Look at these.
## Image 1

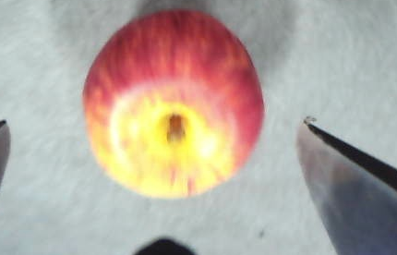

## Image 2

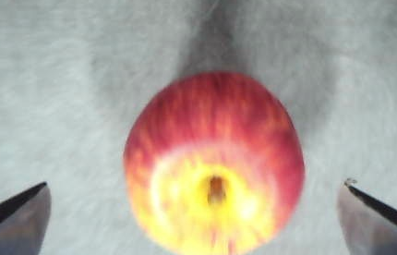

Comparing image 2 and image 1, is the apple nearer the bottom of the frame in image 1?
no
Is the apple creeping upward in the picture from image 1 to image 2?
no
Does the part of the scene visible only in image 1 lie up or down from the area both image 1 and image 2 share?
down
